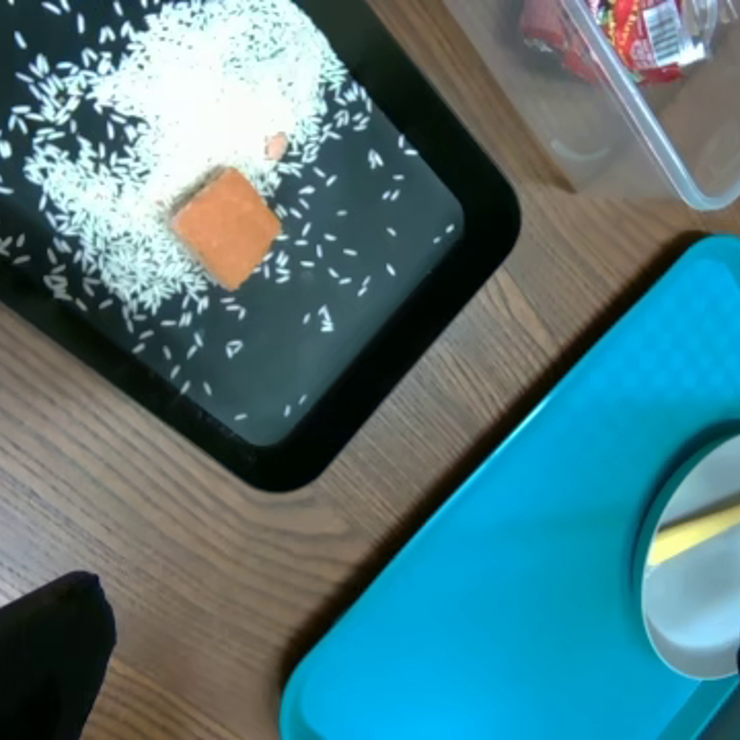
Operator: Still short of the black tray @ (276, 449) after the jaws advance 0.094 metres straight ahead? Return a boolean.
Robot: true
Operator: For alignment with the black tray @ (276, 449), what lateral step should the arm take?
Robot: Close to 0.076 metres left.
Operator: How far is the teal tray @ (488, 646) from the tool's pointing line, up or down, in the wrist camera image?
Robot: Jog 0.264 metres down.
Operator: left shift needed to align gripper with the teal tray @ (488, 646)? Return a boolean.
Robot: false
Operator: would 0.5 metres of forward travel leave the gripper short of the teal tray @ (488, 646)
Return a boolean.
Robot: false
